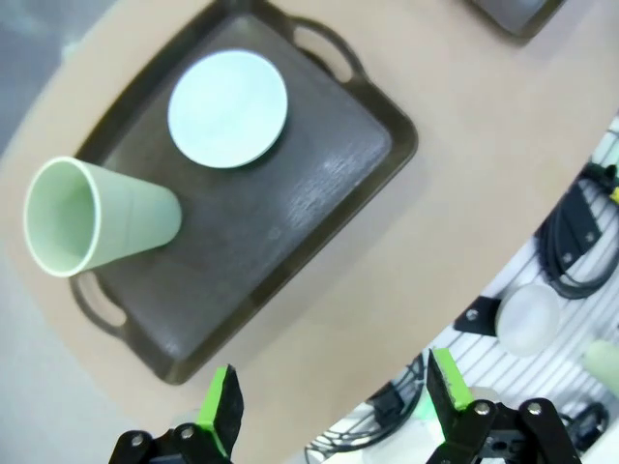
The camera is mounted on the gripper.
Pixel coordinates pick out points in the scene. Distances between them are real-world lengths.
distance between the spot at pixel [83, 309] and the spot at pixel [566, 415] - 82.1 centimetres
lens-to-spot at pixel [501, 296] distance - 49.3 centimetres
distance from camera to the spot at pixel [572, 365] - 49.1 centimetres
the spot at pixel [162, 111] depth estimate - 36.1 centimetres
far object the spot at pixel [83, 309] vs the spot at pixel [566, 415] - The spot at pixel [566, 415]
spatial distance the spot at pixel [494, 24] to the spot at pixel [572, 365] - 58.5 centimetres
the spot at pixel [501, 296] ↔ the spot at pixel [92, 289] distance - 58.3 centimetres
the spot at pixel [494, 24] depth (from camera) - 32.9 centimetres
